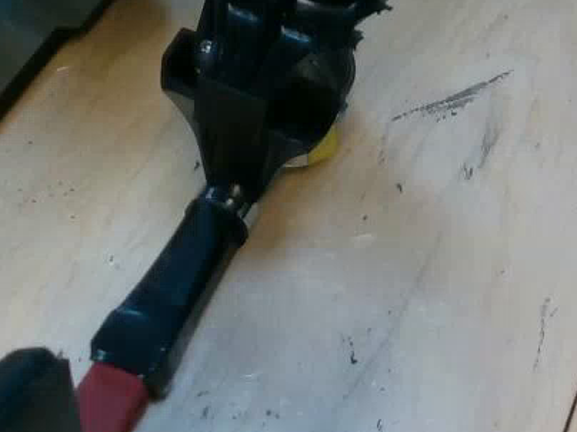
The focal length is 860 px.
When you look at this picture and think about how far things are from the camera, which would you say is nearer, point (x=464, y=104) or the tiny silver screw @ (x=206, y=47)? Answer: tiny silver screw @ (x=206, y=47)
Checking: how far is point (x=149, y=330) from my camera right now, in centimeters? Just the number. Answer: 30.5
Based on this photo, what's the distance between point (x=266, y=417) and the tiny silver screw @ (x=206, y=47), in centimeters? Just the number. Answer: 13.3
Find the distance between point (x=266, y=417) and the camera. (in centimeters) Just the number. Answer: 31.2
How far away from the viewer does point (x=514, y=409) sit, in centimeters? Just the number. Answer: 31.5
